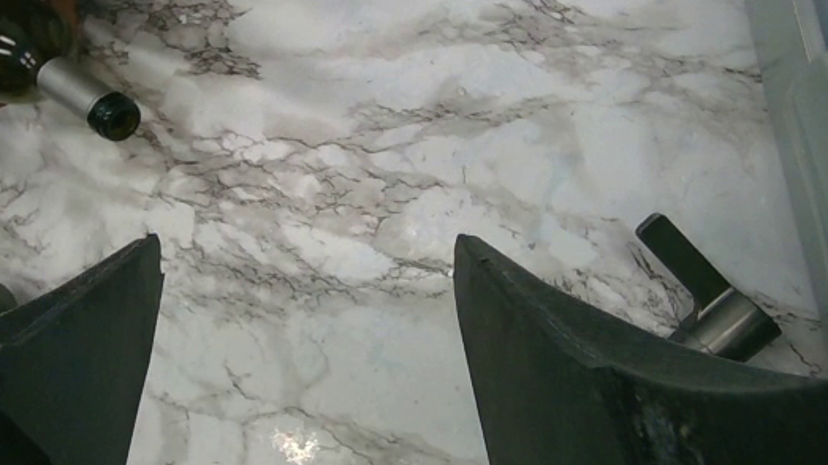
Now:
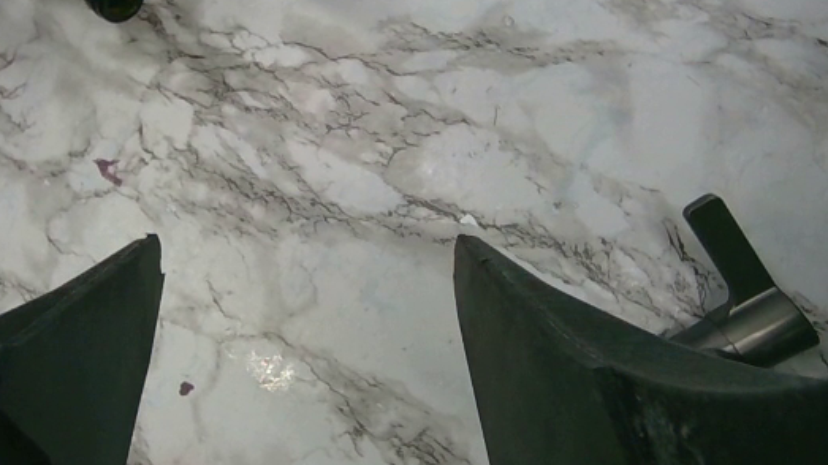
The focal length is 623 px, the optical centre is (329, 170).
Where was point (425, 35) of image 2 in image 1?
[390, 114]
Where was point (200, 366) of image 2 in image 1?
[228, 450]
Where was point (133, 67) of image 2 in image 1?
[135, 180]
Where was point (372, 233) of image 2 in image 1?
[371, 298]
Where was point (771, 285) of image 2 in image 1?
[728, 287]
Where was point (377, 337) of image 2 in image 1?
[390, 395]
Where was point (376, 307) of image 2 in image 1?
[384, 367]
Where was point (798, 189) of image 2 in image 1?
[737, 198]
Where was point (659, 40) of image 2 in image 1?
[593, 88]
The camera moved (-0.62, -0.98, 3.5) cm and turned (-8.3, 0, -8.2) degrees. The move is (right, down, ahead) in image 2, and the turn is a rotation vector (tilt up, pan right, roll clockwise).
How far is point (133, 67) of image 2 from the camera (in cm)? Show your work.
In image 1: (135, 180)
Lens distortion: small
With the camera's turn undone = (135, 180) rotated by (8.3, 0, 8.2) degrees = (140, 61)
Shift in x = 140 - 133 = 7 px, too small to triangulate
Depth by eye ≈ 41.3 cm
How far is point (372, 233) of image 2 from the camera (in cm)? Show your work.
In image 1: (371, 298)
Lens distortion: small
With the camera's turn undone = (371, 298) rotated by (8.3, 0, 8.2) degrees = (358, 211)
Shift in y = 211 - 233 = -22 px
Pixels from centre = 211 - 170 = 41 px
Depth = (focal length * move down - pixels from centre * move ahead) / shift = (623 * (-0.98) - 41 * 3.5) / (-22) = (-610.54 - 143.5) / (-22) = -754.04 / (-22) = 34.3 cm
